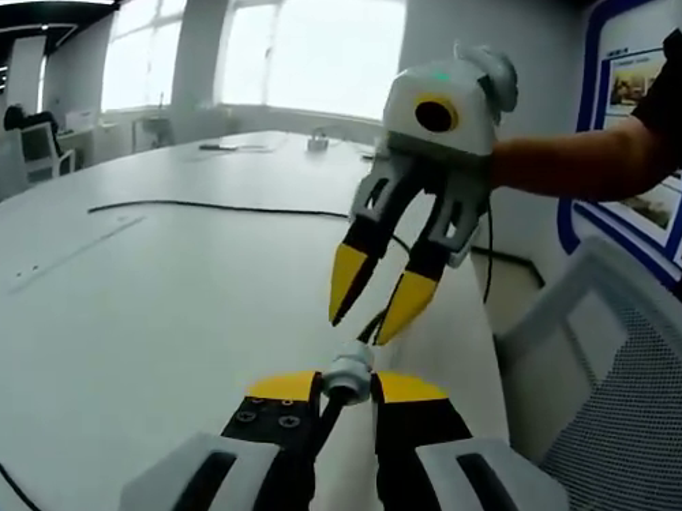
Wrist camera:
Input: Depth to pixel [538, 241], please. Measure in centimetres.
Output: 213.2
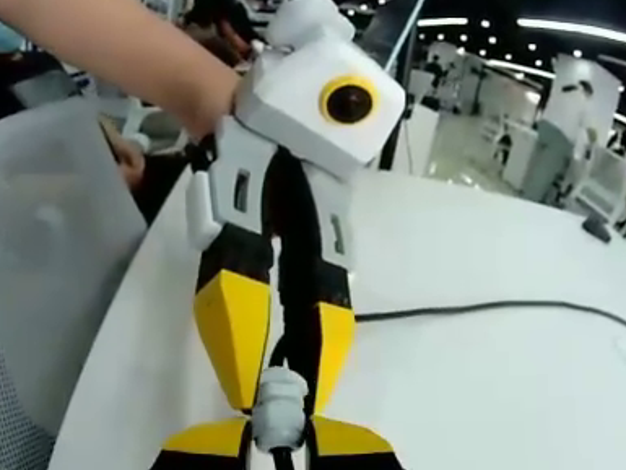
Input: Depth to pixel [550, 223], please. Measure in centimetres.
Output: 63.7
